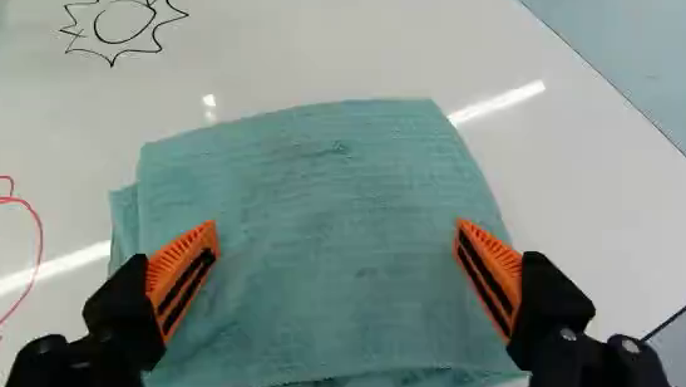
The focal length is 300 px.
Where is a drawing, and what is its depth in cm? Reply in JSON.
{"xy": [116, 24], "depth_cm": 30.4}
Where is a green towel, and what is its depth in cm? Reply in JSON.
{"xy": [336, 324], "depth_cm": 16.1}
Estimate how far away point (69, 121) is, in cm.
24.9
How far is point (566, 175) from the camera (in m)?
0.222
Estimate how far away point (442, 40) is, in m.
0.288
